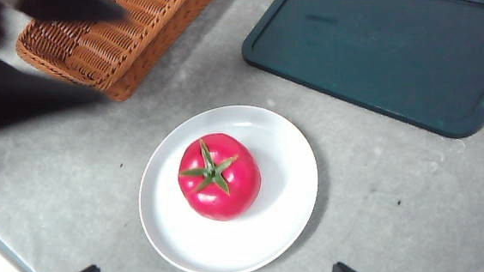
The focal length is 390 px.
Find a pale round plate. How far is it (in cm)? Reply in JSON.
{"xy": [287, 194], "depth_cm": 37.9}
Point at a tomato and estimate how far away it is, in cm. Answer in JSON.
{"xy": [218, 178], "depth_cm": 33.7}
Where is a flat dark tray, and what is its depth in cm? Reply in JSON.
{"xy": [373, 48], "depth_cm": 41.7}
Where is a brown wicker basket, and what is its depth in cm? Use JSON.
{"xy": [123, 30], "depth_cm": 54.5}
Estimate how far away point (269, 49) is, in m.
0.46
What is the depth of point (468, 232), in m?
0.32
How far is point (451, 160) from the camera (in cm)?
34.9
